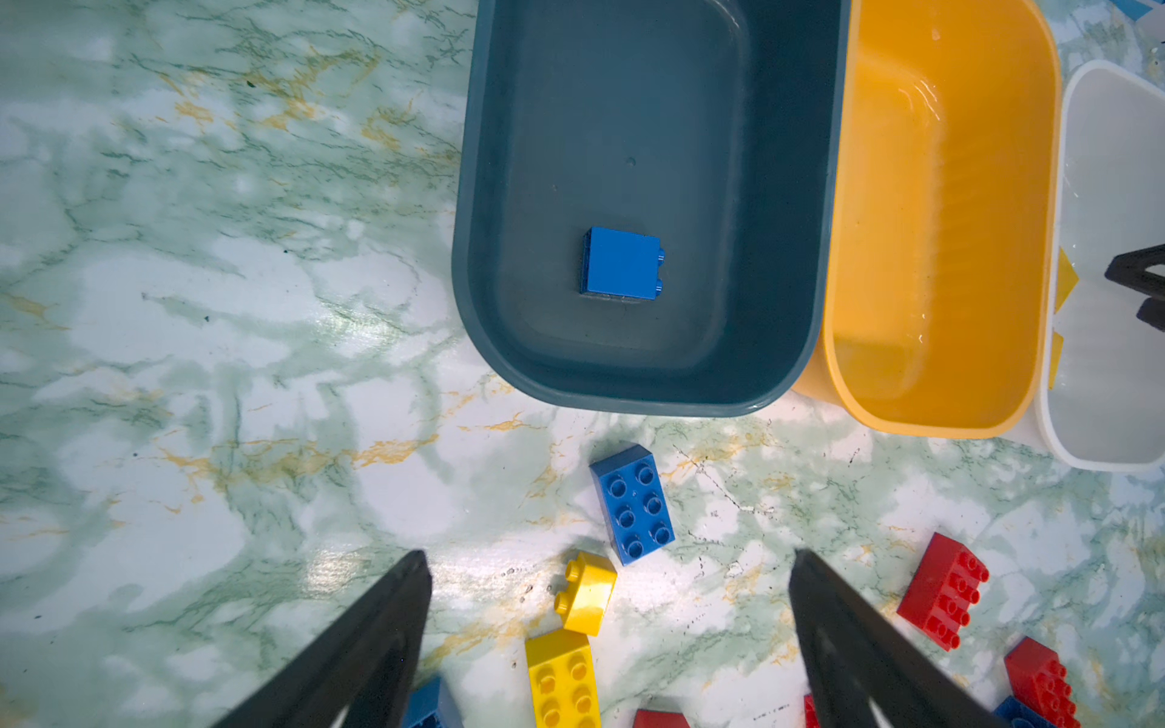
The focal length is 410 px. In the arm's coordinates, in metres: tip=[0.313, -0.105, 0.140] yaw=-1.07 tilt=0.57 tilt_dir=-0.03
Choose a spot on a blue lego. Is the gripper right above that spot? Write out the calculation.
Blue lego: pixel (625, 476)
Where the gripper would land: (523, 446)
Error right in the image ≈ 0.050 m
Error up in the image ≈ -0.014 m
Image right, in the arm's axes = (cos(yaw), sin(yaw)) = (cos(-1.07), sin(-1.07)) = (0.480, -0.877)
Image up, in the arm's axes = (-sin(yaw), cos(yaw)) = (0.877, 0.480)
Move = error right × image right + error up × image up = 0.050 × (0.480, -0.877) + (-0.014) × (0.877, 0.480) = (0.012, -0.051) m
Goal = tip + move = (0.313, -0.105) + (0.012, -0.051) = (0.325, -0.156) m
Distance to move = √(0.012² + (-0.051)²) = 0.052 m
Lined up (within 0.02 m)? 0.052 ≥ 0.02, so no
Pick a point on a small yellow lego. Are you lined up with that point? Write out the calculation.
Small yellow lego: pixel (580, 605)
Where the gripper would land: (523, 446)
Error right in the image ≈ 0.027 m
Error up in the image ≈ -0.075 m
Image right, in the arm's axes = (cos(yaw), sin(yaw)) = (cos(-1.07), sin(-1.07)) = (0.480, -0.877)
Image up, in the arm's axes = (-sin(yaw), cos(yaw)) = (0.877, 0.480)
Move = error right × image right + error up × image up = 0.027 × (0.480, -0.877) + (-0.075) × (0.877, 0.480) = (-0.053, -0.060) m
Goal = tip + move = (0.313, -0.105) + (-0.053, -0.060) = (0.260, -0.165) m
Distance to move = √((-0.053)² + (-0.060)²) = 0.080 m
Lined up (within 0.02 m)? 0.080 ≥ 0.02, so no
